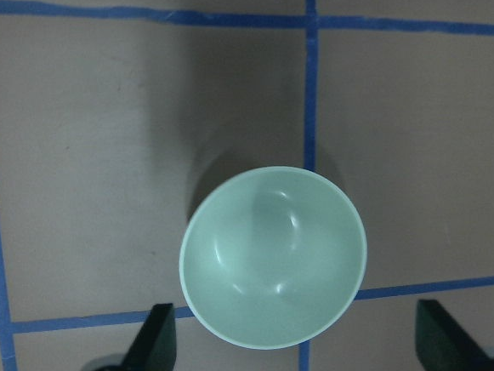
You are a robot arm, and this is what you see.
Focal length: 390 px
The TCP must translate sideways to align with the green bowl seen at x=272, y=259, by 0.005 metres left.
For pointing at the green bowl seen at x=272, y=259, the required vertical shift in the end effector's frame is down.
